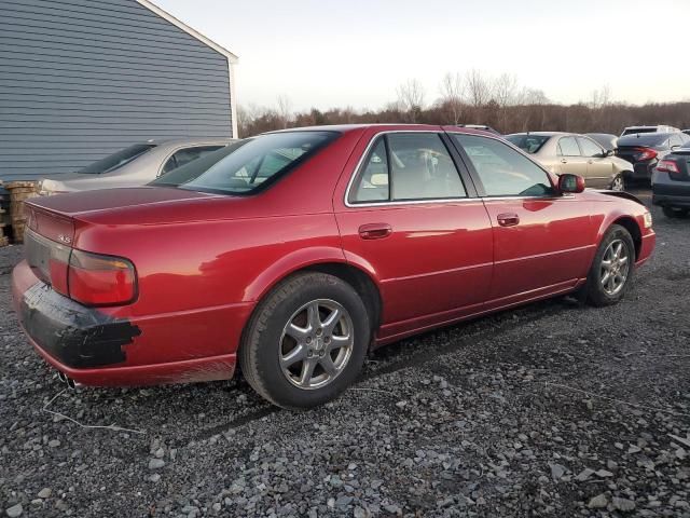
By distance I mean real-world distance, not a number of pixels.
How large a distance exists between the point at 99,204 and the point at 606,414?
8.70 ft

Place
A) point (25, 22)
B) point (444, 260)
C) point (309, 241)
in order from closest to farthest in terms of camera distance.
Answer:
point (309, 241)
point (444, 260)
point (25, 22)

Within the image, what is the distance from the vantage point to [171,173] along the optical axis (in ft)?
11.5

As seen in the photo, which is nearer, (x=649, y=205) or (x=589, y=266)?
(x=589, y=266)

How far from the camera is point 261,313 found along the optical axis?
253 cm

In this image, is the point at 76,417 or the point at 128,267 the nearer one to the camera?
the point at 128,267

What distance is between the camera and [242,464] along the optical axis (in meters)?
2.29

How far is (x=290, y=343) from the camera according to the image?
8.88ft

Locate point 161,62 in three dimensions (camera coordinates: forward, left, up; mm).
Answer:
(12305, 4256, 4555)

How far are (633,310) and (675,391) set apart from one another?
159cm

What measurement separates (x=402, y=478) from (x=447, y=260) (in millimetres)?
1405

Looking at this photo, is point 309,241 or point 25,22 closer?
point 309,241

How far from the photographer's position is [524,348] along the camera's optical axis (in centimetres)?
355

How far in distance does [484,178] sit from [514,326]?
1186 mm

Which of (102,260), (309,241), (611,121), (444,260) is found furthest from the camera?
(611,121)

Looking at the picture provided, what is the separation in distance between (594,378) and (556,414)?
1.87 ft

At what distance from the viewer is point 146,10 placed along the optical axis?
11984 mm

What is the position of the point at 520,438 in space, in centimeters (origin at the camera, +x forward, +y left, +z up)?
(246, -81, -83)

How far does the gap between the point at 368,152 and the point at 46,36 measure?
35.1ft

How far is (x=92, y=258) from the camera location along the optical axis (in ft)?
7.18

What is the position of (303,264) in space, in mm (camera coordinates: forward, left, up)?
(2607, 204, -29)

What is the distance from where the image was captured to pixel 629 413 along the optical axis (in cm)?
266

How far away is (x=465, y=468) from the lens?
2.24 m
